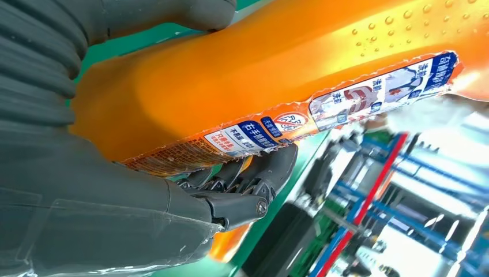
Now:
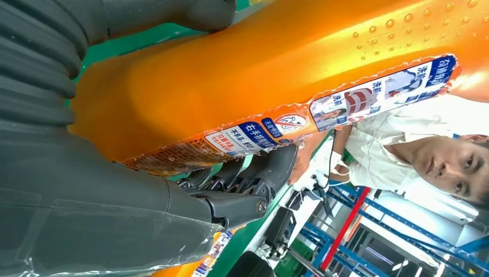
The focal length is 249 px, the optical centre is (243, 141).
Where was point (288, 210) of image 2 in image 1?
[324, 162]
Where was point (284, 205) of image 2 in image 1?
[320, 156]
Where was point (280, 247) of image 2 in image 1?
[319, 197]
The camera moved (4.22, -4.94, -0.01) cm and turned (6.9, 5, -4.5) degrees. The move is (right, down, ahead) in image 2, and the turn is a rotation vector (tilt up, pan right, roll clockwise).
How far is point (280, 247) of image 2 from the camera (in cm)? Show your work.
Match in image 1: (319, 197)
Lens distortion: small
With the camera's turn undone = (319, 197) rotated by (-6.9, -5, 4.5) degrees = (292, 233)
Disparity in y = 233 − 247 = -14 px
Pixels from centre = 233 − 141 = 92 px
Depth = (focal length × move down − pixels from centre × move ahead) / disparity = (249 × (-4.94) − 92 × (-0.01)) / (-14) = (-1230.06 − (-0.92)) / (-14) = -1229.14 / (-14) = 87.8 cm
